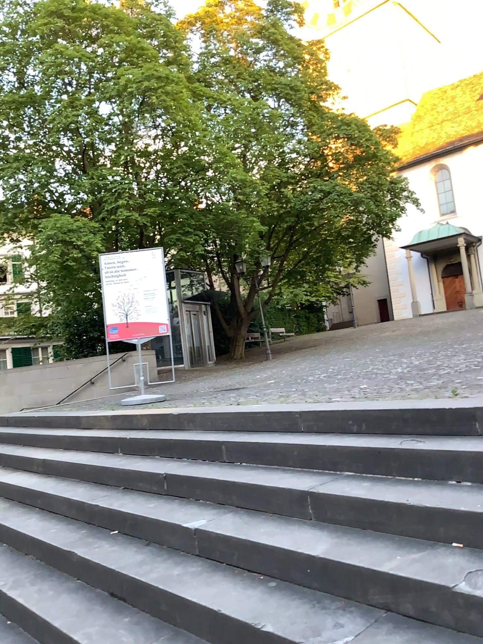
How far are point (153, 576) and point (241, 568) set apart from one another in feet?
1.45

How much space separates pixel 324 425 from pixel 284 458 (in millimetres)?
347

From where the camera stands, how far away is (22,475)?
4.70 m

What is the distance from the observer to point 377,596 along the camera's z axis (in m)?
1.96

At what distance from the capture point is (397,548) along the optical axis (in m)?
2.12

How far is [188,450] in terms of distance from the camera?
4.05m

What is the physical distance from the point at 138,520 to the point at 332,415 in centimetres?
135

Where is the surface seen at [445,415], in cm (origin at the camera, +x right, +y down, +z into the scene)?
(106, 52, 276)

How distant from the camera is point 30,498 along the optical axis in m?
4.34

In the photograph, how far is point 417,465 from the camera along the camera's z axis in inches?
101

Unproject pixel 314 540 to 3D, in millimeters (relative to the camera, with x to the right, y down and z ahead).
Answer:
(323, 984, 2330)

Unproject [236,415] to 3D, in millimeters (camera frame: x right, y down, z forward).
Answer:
(-30, 781, 4172)

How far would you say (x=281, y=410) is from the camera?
151 inches

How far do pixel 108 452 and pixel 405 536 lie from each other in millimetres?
3128

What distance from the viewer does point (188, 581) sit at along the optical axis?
2.45 metres

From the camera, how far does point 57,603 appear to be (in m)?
2.78

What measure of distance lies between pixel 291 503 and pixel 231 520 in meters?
0.34
